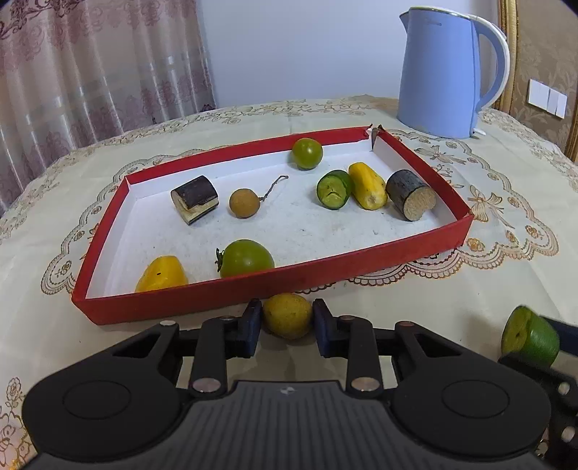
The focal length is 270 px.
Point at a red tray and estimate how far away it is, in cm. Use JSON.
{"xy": [365, 268], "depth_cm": 18.1}
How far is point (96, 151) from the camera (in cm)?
49.1
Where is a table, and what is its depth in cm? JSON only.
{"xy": [506, 203], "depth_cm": 24.2}
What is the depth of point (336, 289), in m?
0.185
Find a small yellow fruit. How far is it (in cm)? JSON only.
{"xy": [287, 315], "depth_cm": 13.6}
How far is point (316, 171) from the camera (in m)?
0.299
